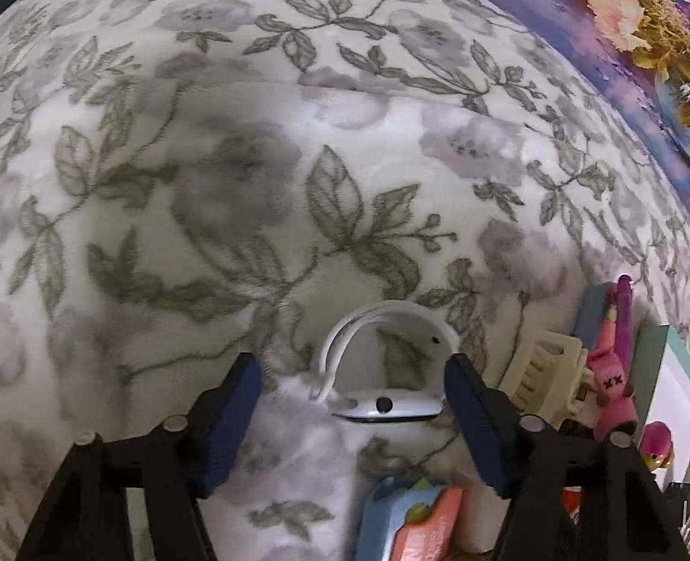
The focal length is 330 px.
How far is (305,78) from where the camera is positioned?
15.7cm

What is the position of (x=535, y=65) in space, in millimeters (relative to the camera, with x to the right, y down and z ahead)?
(174, -197, 217)

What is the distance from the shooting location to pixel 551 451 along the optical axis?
0.061m

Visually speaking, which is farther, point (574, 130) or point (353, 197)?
point (574, 130)

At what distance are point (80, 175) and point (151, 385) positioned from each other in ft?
0.357

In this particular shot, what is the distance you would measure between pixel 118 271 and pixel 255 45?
0.149 m

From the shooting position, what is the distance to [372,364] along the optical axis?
135mm

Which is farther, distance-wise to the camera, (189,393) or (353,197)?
(353,197)

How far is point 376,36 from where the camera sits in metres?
0.178

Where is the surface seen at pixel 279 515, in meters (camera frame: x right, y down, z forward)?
(-0.028, 0.100, 0.113)

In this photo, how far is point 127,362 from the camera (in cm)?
11.2

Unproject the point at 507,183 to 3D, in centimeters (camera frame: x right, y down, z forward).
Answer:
(9.6, -5.7, 17.2)

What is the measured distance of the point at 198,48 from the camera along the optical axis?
0.148 meters

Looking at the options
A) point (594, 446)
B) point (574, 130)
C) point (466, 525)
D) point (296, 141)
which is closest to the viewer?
point (594, 446)

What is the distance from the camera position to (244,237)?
134 millimetres

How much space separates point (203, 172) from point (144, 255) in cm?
4.5

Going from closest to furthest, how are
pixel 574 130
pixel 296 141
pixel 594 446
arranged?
pixel 594 446 < pixel 296 141 < pixel 574 130

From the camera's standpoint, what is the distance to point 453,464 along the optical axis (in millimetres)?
133

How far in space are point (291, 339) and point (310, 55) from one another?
0.526 ft

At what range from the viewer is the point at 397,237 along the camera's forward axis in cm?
14.9

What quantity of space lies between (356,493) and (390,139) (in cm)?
16.9

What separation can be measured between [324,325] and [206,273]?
5.3cm
